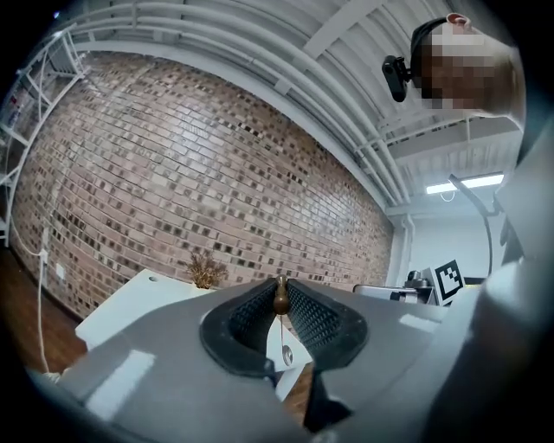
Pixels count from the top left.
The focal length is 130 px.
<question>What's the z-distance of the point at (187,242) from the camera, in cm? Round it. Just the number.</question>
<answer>69</answer>
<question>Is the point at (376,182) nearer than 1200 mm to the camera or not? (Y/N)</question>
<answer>N</answer>
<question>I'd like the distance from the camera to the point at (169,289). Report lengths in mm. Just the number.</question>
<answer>508</answer>
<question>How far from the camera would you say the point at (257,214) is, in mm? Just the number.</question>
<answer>925</answer>
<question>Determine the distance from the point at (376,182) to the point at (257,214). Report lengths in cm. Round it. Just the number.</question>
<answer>241</answer>
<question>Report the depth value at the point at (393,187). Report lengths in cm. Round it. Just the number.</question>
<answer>166</answer>
